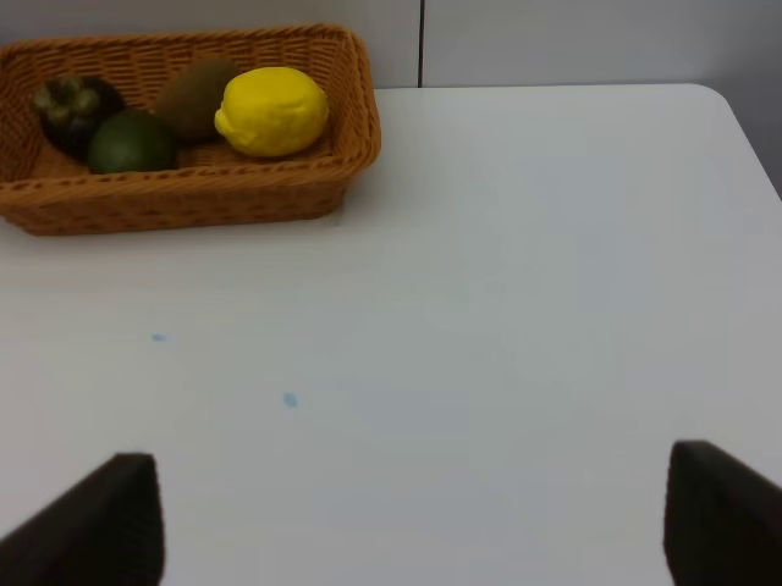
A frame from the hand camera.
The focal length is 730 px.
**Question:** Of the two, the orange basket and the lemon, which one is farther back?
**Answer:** the lemon

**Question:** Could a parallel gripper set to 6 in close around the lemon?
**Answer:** yes

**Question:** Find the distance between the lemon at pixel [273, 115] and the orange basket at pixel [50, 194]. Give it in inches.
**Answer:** 6.4 in

